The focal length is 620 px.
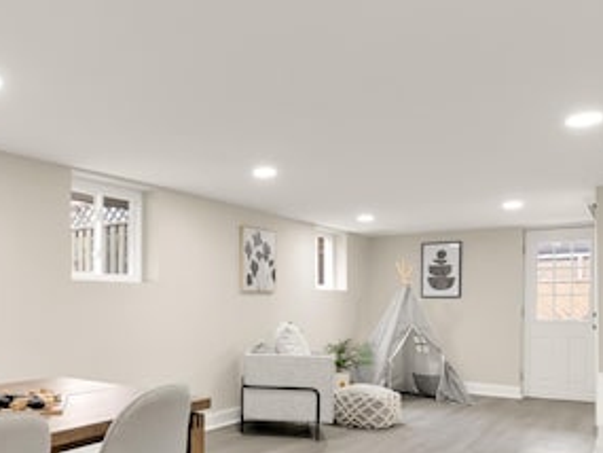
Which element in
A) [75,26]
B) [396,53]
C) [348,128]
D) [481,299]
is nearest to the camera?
[75,26]

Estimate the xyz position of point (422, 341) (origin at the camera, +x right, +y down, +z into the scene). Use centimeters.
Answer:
(137, 140, 770)

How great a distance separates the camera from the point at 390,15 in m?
2.24

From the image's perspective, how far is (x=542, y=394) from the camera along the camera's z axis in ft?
26.0

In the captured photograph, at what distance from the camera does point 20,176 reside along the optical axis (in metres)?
3.74

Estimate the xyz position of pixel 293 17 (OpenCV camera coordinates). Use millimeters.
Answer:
(-50, -680, 2197)

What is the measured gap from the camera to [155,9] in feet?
6.77

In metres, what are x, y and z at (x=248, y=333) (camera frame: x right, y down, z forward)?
(-0.54, 1.06, 6.08)

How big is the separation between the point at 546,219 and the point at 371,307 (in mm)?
2388

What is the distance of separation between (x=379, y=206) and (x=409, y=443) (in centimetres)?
226

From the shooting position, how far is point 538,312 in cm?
814

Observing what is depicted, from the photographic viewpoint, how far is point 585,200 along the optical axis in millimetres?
6206

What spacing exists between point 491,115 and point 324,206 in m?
2.90

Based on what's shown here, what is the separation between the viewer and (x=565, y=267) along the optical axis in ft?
26.6

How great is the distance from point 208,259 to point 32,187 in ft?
6.61

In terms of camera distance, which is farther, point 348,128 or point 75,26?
point 348,128

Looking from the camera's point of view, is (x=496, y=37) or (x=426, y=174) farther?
(x=426, y=174)

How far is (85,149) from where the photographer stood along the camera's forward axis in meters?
3.69

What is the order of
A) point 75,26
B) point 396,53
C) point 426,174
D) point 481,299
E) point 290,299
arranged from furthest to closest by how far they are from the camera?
point 481,299, point 290,299, point 426,174, point 396,53, point 75,26

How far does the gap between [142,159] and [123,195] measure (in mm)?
841

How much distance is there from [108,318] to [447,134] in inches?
99.8

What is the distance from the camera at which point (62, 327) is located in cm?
392

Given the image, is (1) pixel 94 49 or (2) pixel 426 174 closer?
(1) pixel 94 49
